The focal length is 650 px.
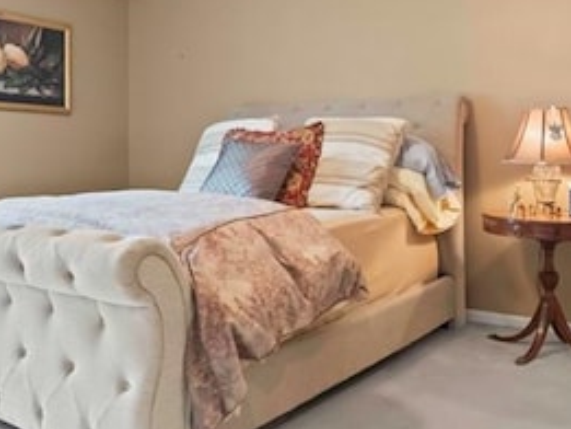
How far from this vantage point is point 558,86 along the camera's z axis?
141 inches

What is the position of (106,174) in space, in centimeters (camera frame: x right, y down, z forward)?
(-150, -35, 532)

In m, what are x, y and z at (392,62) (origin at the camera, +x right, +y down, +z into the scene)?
(0.68, -0.98, 4.09)

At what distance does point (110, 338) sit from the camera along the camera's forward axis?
76.5 inches

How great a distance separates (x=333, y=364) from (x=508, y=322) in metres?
1.58

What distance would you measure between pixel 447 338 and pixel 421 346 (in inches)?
9.0

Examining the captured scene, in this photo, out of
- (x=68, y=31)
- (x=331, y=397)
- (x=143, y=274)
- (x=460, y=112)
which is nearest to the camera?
(x=143, y=274)

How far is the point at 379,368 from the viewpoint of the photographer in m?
3.18

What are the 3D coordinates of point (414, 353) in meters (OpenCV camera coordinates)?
(0.64, 0.68, 3.41)

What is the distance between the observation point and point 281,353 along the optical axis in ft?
7.83

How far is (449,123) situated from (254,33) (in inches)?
66.5

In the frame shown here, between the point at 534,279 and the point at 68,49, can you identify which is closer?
the point at 534,279

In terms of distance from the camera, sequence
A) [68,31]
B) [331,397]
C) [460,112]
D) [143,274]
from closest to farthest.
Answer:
[143,274] < [331,397] < [460,112] < [68,31]

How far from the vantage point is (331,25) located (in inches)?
169

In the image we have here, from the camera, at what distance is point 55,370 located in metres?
2.12

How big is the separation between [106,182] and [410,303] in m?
3.00

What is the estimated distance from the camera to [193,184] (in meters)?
3.82

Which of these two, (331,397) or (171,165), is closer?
(331,397)

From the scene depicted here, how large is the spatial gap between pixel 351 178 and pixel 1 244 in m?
1.91

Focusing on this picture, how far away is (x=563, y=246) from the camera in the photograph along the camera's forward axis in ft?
12.1

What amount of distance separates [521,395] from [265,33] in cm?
292

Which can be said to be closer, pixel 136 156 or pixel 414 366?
pixel 414 366

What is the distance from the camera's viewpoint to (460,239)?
3.79m
